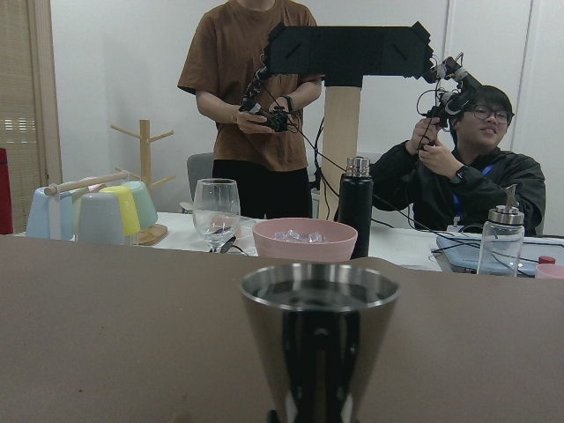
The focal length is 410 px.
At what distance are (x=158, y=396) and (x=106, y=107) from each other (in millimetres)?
2618

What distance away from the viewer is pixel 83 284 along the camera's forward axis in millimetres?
456

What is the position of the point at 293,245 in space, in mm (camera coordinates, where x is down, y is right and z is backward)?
(52, 19, -677)

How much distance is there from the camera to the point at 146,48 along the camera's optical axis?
97.03 inches

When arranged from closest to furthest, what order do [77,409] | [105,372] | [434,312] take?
[77,409] < [105,372] < [434,312]

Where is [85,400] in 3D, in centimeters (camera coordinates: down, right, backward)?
(12.2, -12.9, -26.6)

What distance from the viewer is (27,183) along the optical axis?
1.742m

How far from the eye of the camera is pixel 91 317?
0.380 metres

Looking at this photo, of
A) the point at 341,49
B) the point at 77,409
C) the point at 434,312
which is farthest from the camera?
the point at 341,49

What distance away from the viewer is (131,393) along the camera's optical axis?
0.903ft

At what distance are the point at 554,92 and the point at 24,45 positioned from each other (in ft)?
8.593

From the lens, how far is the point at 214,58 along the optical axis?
1.483 meters

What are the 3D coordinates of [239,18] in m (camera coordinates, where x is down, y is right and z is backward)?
(-0.693, -0.153, -1.455)

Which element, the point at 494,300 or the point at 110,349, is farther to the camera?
the point at 494,300

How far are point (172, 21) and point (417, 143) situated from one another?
1.848m

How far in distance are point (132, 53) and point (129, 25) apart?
160 mm

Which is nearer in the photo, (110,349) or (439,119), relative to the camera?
(110,349)

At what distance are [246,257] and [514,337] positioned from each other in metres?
0.330

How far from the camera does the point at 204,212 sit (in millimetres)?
634

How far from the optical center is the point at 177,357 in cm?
32.1

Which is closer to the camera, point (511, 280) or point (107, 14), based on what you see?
point (511, 280)

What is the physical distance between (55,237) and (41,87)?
141.5 cm

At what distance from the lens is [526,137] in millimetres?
2305
